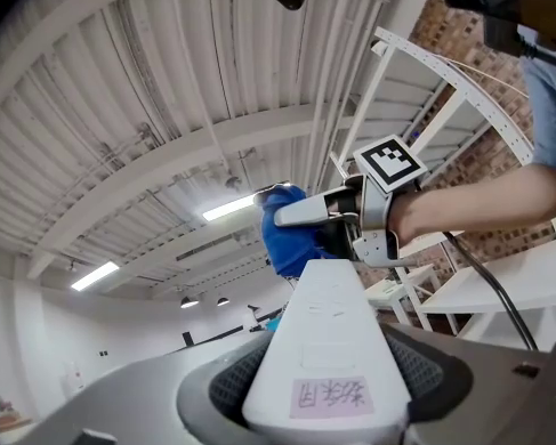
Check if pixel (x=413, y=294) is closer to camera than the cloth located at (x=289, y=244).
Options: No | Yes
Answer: No
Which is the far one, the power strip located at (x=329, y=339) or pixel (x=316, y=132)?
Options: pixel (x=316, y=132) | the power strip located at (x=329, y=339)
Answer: pixel (x=316, y=132)
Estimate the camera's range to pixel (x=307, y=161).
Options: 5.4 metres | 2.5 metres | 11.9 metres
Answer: 2.5 metres
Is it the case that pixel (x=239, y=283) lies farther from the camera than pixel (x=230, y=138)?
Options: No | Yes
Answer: Yes
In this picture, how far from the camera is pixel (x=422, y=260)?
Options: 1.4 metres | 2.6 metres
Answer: 1.4 metres
